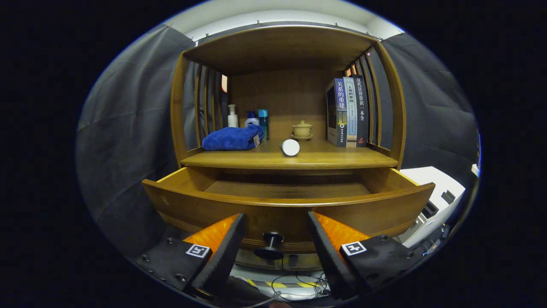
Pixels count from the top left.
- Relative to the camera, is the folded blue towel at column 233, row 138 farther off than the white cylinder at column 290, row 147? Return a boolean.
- true
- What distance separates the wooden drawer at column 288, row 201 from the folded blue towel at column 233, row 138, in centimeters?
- approximately 29.9 centimeters
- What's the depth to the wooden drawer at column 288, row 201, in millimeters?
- approximately 144 millimeters
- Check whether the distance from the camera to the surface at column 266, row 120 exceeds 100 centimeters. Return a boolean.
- false
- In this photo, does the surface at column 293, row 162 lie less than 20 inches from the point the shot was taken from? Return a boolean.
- true
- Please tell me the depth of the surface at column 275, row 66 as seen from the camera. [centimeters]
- approximately 48.2 centimeters
